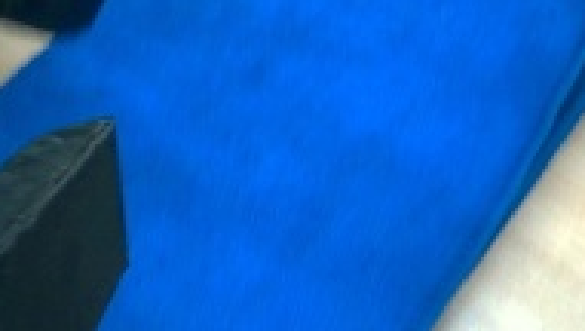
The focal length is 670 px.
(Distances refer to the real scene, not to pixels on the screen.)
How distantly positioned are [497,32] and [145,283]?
0.124 metres

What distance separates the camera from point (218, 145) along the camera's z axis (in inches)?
7.62

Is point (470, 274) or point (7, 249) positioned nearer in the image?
point (7, 249)

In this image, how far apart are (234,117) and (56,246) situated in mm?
121

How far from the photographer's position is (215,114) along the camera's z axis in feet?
0.652

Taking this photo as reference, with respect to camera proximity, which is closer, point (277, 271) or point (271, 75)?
point (277, 271)

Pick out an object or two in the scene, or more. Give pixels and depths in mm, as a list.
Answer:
- cloth (289, 142): 191 mm

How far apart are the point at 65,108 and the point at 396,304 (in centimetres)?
11.6

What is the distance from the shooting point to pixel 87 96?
0.209 m

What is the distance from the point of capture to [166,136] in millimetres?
198

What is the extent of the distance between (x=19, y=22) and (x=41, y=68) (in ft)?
0.205

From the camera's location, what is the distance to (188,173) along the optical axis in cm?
19.1

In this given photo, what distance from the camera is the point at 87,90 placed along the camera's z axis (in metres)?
0.210

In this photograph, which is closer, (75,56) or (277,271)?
(277,271)

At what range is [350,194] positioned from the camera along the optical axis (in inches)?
7.18

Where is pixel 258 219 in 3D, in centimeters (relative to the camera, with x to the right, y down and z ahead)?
(-0.9, 1.4, 18.3)

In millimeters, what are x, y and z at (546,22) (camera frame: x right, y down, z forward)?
(76, -43, 193)

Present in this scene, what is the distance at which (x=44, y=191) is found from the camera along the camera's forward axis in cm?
7.8
